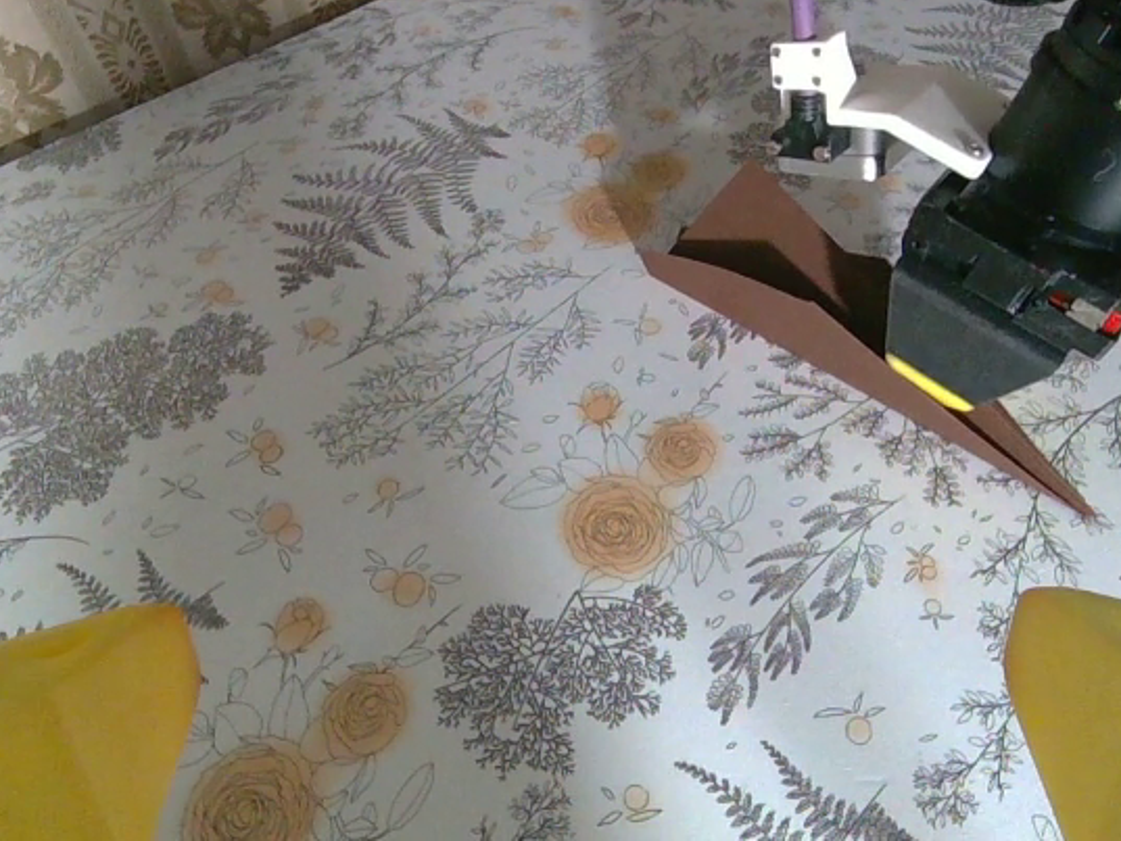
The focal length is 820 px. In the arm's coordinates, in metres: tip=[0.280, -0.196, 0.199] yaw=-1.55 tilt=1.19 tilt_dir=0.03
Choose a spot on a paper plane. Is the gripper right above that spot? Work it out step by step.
Paper plane: pixel (775, 247)
Going straight down, the gripper lands: below the image
Gap right in the image ~ 0.075 m
Gap up in the image ~ 0.228 m
Image right, in the arm's axes = (cos(yaw), sin(yaw)) = (cos(-1.55), sin(-1.55)) = (0.021, -1.000)
Image up, in the arm's axes = (-sin(yaw), cos(yaw)) = (1.000, 0.021)
Move = gap right * image right + gap up * image up = 0.075 * (0.021, -1.000) + 0.228 * (1.000, 0.021) = (0.230, -0.070) m
Target = tip + move = (0.280, -0.196) + (0.230, -0.070) = (0.510, -0.266) m
Length of the move = sqrt(0.230**2 + (-0.070)**2) = 0.240 m
Lined up (within 0.02 m)? 0.240 >= 0.02, so no
